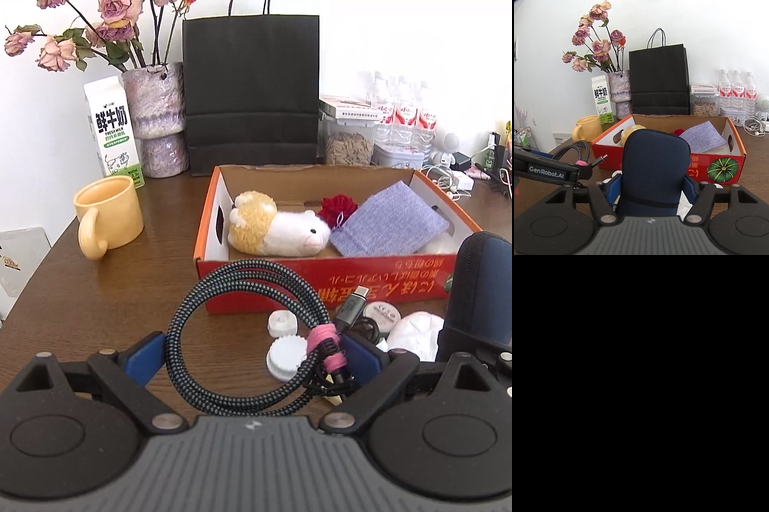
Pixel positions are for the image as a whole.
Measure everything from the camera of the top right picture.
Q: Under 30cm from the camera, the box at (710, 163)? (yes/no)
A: Yes.
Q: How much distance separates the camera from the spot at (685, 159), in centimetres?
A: Its depth is about 11.7cm.
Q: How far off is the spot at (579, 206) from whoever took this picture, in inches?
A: 9.0in, roughly.
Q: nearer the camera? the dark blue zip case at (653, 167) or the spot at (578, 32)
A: It looks like the dark blue zip case at (653, 167) is nearer.
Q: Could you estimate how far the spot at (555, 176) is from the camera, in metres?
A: Looks like 0.128m.
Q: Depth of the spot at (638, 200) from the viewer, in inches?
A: Roughly 4.3in from the viewpoint.
